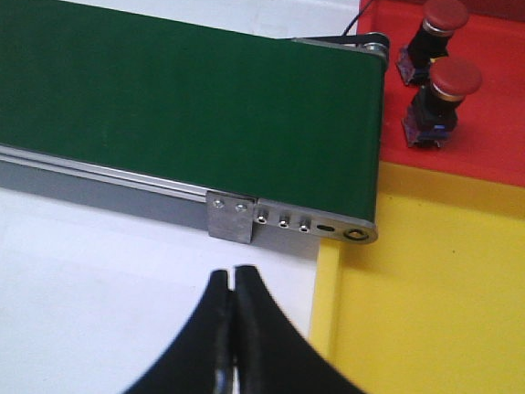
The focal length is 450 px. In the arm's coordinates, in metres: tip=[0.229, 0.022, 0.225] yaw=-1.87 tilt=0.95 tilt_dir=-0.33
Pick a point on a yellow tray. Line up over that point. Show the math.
Yellow tray: at (418, 314)
Where the gripper would land: below the picture
Error right in the picture ≈ 0.135 m
Error up in the picture ≈ 0.061 m
Picture right, in the arm's axes = (cos(yaw), sin(yaw)) = (cos(-1.87), sin(-1.87)) = (-0.295, -0.956)
Picture up, in the arm's axes = (-sin(yaw), cos(yaw)) = (0.956, -0.295)
Move = error right * picture right + error up * picture up = 0.135 * (-0.295, -0.956) + 0.061 * (0.956, -0.295) = (0.018, -0.147) m
Target = tip + move = (0.229, 0.022) + (0.018, -0.147) = (0.247, -0.125) m
Length of the move = sqrt(0.018^2 + (-0.147)^2) = 0.148 m
Lined up before the move (within 0.02 m)? 0.148 >= 0.02, so no
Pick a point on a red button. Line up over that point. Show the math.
Red button: at (445, 13)
Where the gripper would land: below the picture
Error right in the picture ≈ 0.182 m
Error up in the picture ≈ 0.288 m
Picture right, in the arm's axes = (cos(yaw), sin(yaw)) = (cos(-1.87), sin(-1.87)) = (-0.295, -0.956)
Picture up, in the arm's axes = (-sin(yaw), cos(yaw)) = (0.956, -0.295)
Move = error right * picture right + error up * picture up = 0.182 * (-0.295, -0.956) + 0.288 * (0.956, -0.295) = (0.222, -0.259) m
Target = tip + move = (0.229, 0.022) + (0.222, -0.259) = (0.451, -0.237) m
Length of the move = sqrt(0.222^2 + (-0.259)^2) = 0.341 m
Lined up before the move (within 0.02 m)? 0.341 >= 0.02, so no
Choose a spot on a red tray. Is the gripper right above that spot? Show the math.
Red tray: at (485, 147)
Where the gripper would land: below the picture
Error right in the picture ≈ 0.228 m
Error up in the picture ≈ 0.205 m
Picture right, in the arm's axes = (cos(yaw), sin(yaw)) = (cos(-1.87), sin(-1.87)) = (-0.295, -0.956)
Picture up, in the arm's axes = (-sin(yaw), cos(yaw)) = (0.956, -0.295)
Move = error right * picture right + error up * picture up = 0.228 * (-0.295, -0.956) + 0.205 * (0.956, -0.295) = (0.129, -0.278) m
Target = tip + move = (0.229, 0.022) + (0.129, -0.278) = (0.358, -0.256) m
Length of the move = sqrt(0.129^2 + (-0.278)^2) = 0.306 m
Lined up (within 0.02 m)? 0.306 >= 0.02, so no
